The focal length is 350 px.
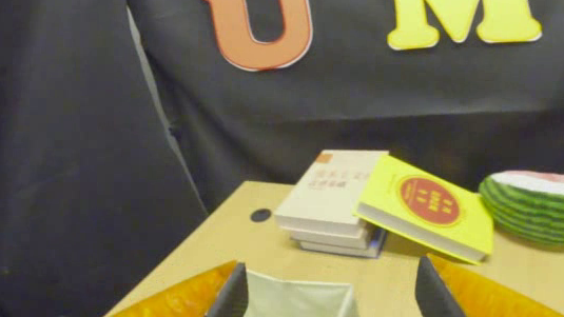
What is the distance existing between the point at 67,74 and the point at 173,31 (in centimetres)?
35.9

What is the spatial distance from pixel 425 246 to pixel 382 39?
0.522 metres

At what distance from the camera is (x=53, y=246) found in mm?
882

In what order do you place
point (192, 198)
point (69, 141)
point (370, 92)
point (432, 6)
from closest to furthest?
point (432, 6) < point (370, 92) < point (69, 141) < point (192, 198)

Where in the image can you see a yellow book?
(428,207)

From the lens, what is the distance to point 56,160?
0.884 metres

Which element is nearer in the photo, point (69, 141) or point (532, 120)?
point (532, 120)

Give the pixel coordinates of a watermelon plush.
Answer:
(555, 205)

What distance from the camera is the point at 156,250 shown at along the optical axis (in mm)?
1143

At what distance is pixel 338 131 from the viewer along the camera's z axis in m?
0.859

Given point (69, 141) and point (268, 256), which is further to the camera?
point (69, 141)

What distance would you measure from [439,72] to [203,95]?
65.4 centimetres

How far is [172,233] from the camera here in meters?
1.186

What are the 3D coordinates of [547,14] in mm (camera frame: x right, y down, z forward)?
(560, -352, 514)

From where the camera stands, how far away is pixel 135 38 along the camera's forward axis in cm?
101.4

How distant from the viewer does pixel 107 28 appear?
91.9 centimetres

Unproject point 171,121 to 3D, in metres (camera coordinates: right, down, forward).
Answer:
(-0.376, -0.136, 1.119)

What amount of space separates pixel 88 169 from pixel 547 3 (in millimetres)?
1323

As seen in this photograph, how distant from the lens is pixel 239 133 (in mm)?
995
